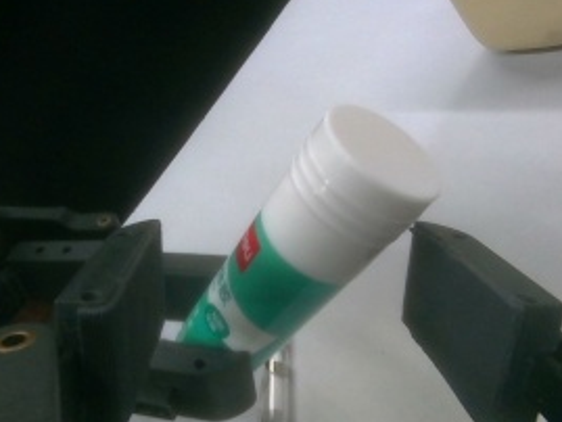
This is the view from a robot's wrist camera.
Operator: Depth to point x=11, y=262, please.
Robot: Approximately 14.6 centimetres.
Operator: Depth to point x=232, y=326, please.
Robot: Approximately 10.6 centimetres.
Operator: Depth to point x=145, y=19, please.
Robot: Approximately 108.2 centimetres.
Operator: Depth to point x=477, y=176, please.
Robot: Approximately 20.3 centimetres.
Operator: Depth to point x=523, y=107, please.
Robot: Approximately 20.9 centimetres.
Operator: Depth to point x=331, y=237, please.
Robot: Approximately 8.4 centimetres.
